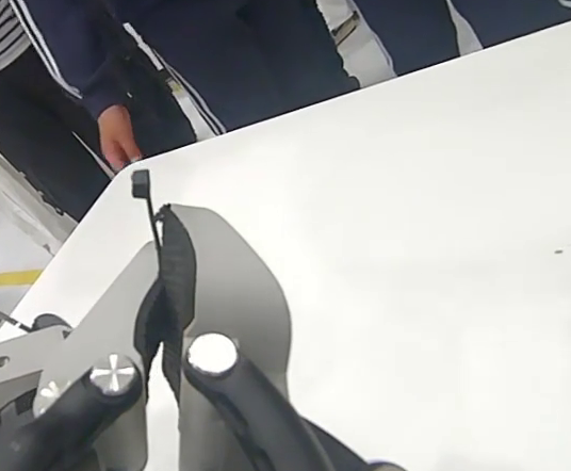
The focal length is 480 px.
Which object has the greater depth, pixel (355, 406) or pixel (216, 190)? pixel (216, 190)
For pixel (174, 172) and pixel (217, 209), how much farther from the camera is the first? about 10.9 cm
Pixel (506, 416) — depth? about 23.3 cm
